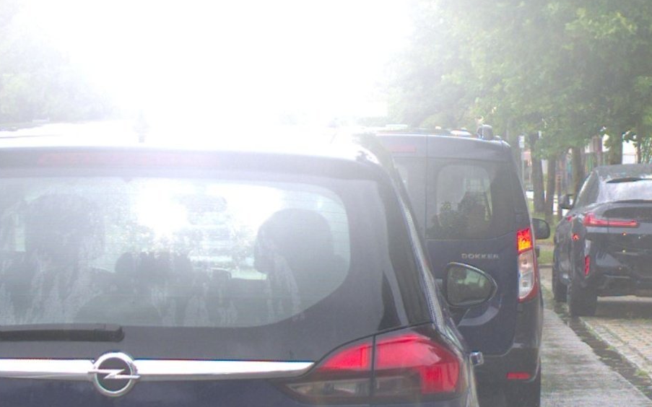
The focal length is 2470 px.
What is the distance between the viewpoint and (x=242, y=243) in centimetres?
574

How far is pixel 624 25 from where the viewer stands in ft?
118

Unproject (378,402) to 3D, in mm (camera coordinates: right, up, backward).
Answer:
(125, -469, -5873)

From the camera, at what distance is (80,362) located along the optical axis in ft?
18.7

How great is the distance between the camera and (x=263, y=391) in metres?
5.74

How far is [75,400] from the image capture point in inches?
226

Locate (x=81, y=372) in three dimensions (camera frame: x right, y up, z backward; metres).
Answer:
(-0.57, -0.39, -5.80)

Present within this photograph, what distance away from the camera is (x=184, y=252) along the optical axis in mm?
5798

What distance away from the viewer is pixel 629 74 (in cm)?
4053

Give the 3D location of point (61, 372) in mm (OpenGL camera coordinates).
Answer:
(-614, -388, -5770)

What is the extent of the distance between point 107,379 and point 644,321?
20.2 meters

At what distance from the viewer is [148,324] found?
18.9ft

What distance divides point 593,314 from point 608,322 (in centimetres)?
83

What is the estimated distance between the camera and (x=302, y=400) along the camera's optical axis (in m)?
5.77

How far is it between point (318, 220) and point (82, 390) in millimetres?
679
